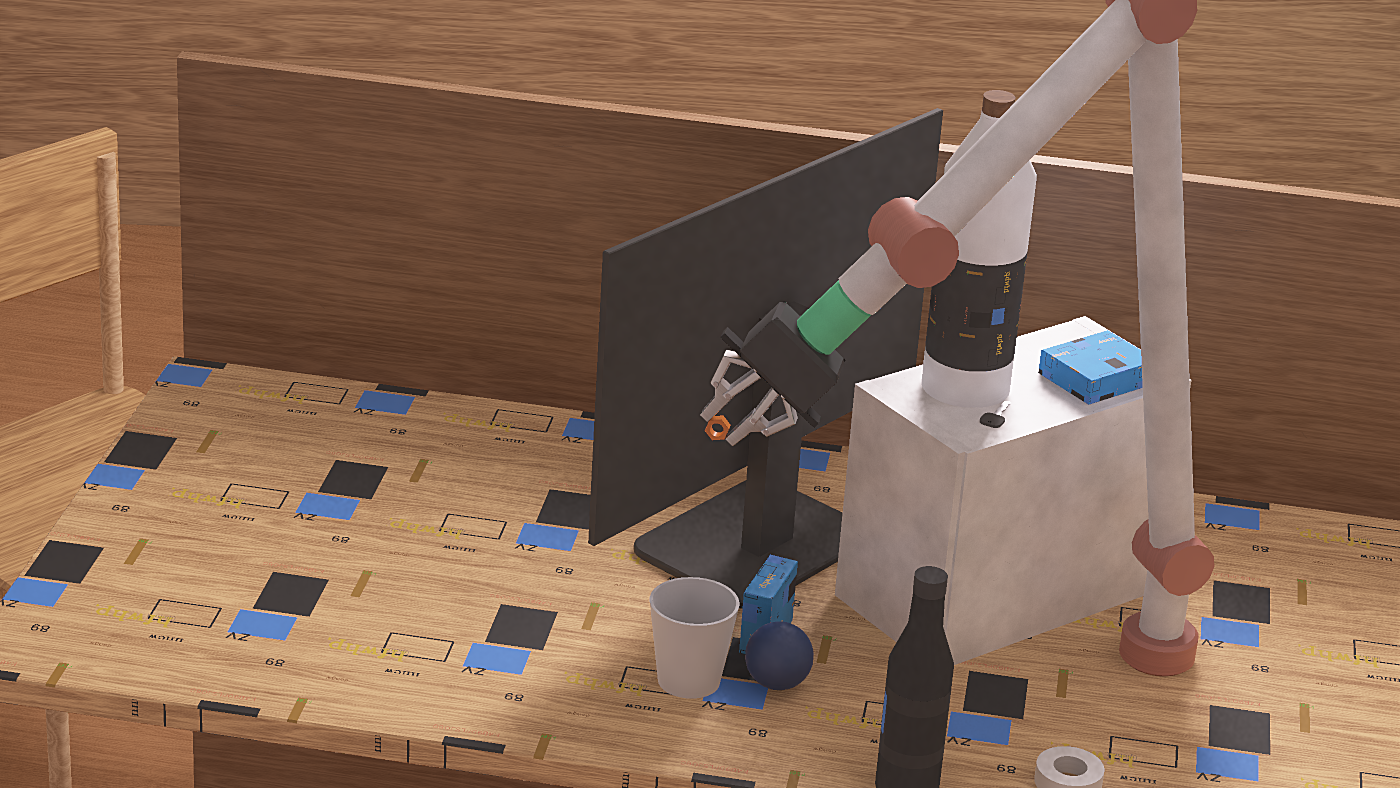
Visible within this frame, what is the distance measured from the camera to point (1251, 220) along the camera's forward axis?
127.31 inches

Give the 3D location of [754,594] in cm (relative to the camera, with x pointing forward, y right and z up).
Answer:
(294.4, 5.3, -19.6)

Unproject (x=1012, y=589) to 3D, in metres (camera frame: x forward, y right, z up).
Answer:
(2.988, 0.311, -0.194)

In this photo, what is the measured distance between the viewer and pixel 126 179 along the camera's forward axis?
5.68m

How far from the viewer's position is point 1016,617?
9.879ft

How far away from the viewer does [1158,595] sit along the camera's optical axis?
2.96 meters

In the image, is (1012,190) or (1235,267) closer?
(1012,190)

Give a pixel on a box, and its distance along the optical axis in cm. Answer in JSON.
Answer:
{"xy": [768, 597], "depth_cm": 294.0}

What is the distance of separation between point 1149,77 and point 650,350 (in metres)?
0.56

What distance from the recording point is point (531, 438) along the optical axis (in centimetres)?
333.5

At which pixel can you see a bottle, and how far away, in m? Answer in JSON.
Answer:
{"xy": [981, 288], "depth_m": 2.879}

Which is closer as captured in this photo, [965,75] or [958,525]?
[958,525]

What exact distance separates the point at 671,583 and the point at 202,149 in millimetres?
858

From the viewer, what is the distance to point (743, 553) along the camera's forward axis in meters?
3.13

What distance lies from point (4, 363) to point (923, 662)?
9.485 feet

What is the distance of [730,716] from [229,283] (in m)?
0.94

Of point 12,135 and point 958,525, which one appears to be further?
point 12,135

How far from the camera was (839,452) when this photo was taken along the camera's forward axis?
3350 mm

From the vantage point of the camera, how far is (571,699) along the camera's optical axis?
289.1 cm
